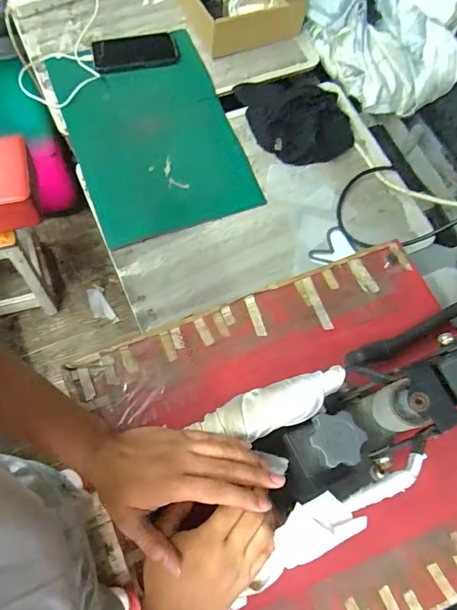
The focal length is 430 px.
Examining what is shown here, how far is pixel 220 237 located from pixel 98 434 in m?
0.479

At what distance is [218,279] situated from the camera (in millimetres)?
751

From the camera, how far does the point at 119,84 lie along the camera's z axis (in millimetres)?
887

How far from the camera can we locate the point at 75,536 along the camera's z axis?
53.6cm

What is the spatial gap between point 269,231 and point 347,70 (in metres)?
0.388

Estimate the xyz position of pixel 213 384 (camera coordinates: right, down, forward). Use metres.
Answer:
(-0.019, 0.095, 0.497)

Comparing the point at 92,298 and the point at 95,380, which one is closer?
the point at 95,380

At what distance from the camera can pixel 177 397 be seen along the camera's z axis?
48.7 centimetres

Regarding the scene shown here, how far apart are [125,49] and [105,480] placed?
0.866 m

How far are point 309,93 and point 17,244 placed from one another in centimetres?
76.2

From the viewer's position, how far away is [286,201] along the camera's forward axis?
831 mm

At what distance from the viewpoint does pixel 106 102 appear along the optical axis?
866mm

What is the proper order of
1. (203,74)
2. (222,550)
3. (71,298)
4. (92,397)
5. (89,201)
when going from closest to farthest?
(222,550) → (92,397) → (89,201) → (203,74) → (71,298)

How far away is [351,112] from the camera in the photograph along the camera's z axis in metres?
0.928

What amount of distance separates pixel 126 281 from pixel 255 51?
1.905ft

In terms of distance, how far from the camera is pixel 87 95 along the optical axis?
2.817 ft

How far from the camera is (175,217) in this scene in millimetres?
797

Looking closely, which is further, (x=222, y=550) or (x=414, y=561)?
(x=414, y=561)

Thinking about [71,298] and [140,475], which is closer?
[140,475]

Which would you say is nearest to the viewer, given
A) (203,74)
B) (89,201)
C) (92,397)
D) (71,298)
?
(92,397)

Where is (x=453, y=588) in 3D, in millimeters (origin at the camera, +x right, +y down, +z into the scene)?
(234, 298, 435)

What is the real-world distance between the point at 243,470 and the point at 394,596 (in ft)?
0.746

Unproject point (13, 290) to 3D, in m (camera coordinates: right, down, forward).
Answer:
(-0.783, -0.043, 1.537)
